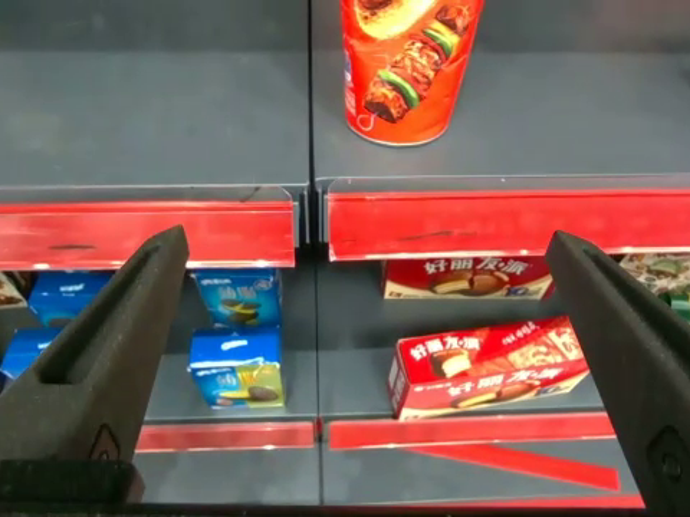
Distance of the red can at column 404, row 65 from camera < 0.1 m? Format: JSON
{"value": false}

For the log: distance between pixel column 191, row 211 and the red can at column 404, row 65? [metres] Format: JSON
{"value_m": 0.154}

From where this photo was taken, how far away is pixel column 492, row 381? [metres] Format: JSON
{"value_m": 0.538}

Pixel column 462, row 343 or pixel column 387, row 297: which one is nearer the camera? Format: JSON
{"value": "pixel column 462, row 343"}

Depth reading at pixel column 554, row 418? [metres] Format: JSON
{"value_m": 0.605}

